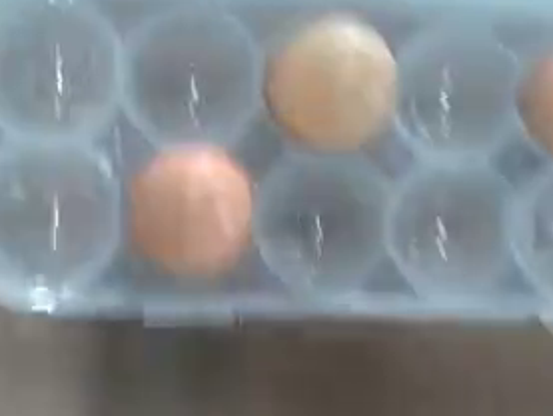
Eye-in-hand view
The camera sees the point at column 372, row 7 at a depth of 280 millimetres.
The range from the camera to the point at column 288, row 133 is 270 millimetres.
Taking depth into account, the point at column 518, row 297 and the point at column 64, row 305 are 158 millimetres apart.
The depth of the point at column 50, row 195 is 262 millimetres.
Seen from the camera, the point at column 238, row 79 lies at a depth of 276 millimetres.
